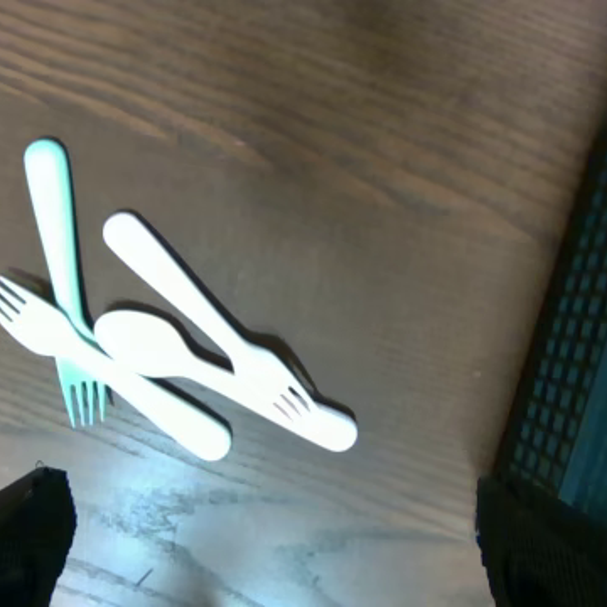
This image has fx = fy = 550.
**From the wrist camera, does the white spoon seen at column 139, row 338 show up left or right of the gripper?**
left

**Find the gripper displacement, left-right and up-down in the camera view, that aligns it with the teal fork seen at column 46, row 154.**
left 12.3 centimetres, up 1.4 centimetres

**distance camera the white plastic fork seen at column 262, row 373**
30.3 centimetres

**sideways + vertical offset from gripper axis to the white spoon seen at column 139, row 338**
left 7.2 centimetres, down 7.9 centimetres

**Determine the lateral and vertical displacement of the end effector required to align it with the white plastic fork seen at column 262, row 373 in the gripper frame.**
left 0.3 centimetres, down 9.5 centimetres

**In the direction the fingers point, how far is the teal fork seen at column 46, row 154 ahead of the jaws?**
23.7 centimetres

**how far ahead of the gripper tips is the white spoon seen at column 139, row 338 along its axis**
19.6 centimetres

